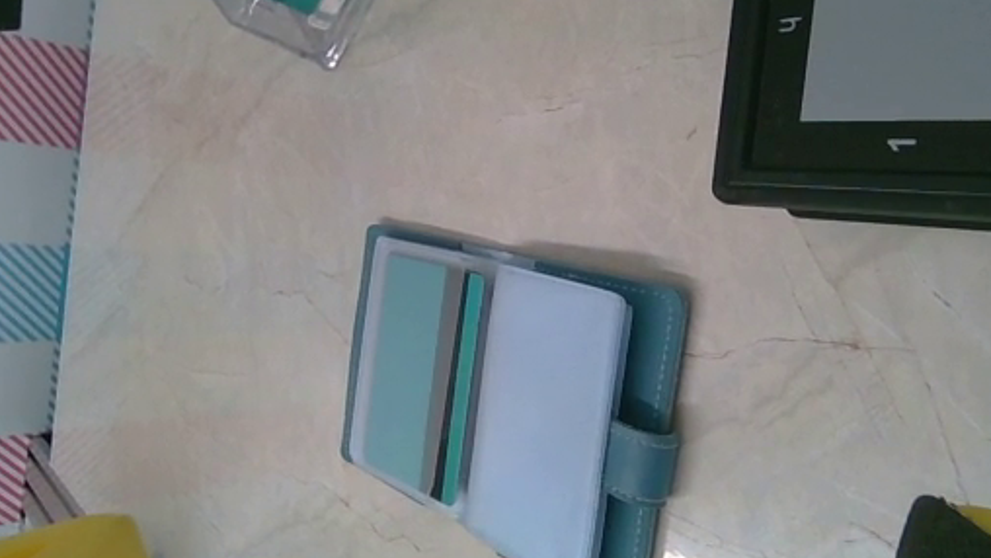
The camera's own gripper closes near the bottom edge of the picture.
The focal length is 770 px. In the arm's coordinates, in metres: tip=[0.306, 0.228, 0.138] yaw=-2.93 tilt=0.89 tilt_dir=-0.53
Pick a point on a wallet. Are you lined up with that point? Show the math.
Wallet: at (514, 377)
Where the gripper would land, going straight down: (882, 438)
Offset right in the image ≈ -0.112 m
Offset up in the image ≈ 0.014 m
Image right, in the arm's axes = (cos(yaw), sin(yaw)) = (cos(-2.93), sin(-2.93)) = (-0.978, -0.210)
Image up, in the arm's axes = (-sin(yaw), cos(yaw)) = (0.210, -0.978)
Move = offset right * image right + offset up * image up = -0.112 * (-0.978, -0.210) + 0.014 * (0.210, -0.978) = (0.112, 0.010) m
New position = tip + move = (0.306, 0.228) + (0.112, 0.010) = (0.418, 0.238) m
Distance to move = sqrt(0.112^2 + 0.010^2) = 0.112 m
Lined up (within 0.02 m)? 0.112 >= 0.02, so no
